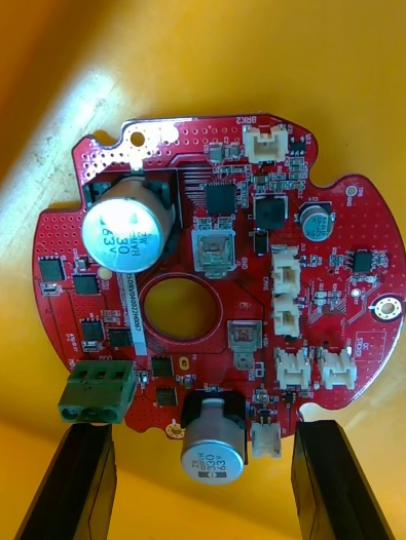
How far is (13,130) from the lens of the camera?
88 millimetres

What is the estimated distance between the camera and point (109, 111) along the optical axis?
8.7 cm

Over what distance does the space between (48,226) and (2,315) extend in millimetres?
32

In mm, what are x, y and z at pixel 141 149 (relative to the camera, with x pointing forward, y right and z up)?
(84, -13, 26)

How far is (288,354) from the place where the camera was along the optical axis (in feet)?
0.338

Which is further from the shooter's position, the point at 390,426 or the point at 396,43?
the point at 390,426

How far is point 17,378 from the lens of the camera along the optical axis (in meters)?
0.119

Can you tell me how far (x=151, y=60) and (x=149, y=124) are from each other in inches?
0.57

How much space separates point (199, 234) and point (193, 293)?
0.055 feet

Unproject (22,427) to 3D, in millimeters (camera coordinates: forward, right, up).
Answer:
(128, -56, -49)

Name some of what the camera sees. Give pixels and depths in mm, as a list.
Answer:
- round red circuit board [220, 276]: 95 mm

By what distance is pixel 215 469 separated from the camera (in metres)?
0.104

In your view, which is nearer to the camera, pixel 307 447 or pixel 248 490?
pixel 307 447

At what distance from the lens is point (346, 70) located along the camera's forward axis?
86 millimetres

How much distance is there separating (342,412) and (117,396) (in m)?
0.076

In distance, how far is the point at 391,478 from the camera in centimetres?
15.2

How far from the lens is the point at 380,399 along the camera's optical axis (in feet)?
0.435
